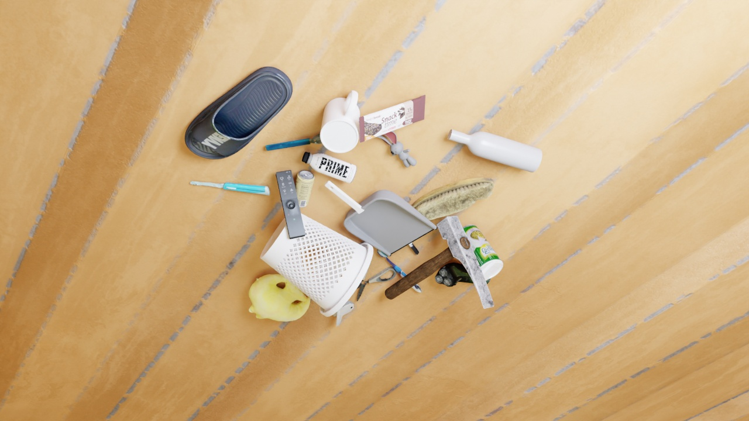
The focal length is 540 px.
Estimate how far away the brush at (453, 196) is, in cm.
119.8
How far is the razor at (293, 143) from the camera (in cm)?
112.4
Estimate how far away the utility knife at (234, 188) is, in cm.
120.5
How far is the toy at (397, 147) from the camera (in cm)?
112.4
